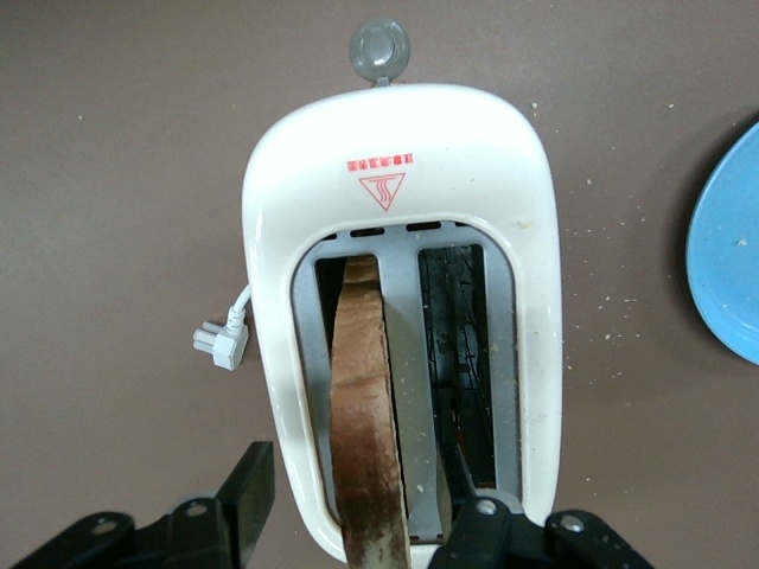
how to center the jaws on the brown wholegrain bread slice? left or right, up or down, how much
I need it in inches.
0.2 in right, 1.1 in up.
